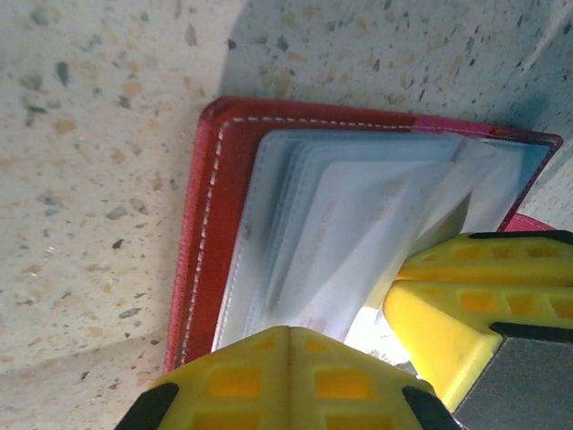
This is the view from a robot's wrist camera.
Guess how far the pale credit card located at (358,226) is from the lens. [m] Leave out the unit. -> 0.090
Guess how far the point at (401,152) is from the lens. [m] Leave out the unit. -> 0.085
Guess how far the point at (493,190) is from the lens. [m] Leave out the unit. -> 0.135
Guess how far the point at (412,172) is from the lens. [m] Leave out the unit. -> 0.091
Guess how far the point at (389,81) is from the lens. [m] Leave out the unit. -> 0.084
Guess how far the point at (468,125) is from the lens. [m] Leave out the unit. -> 0.106
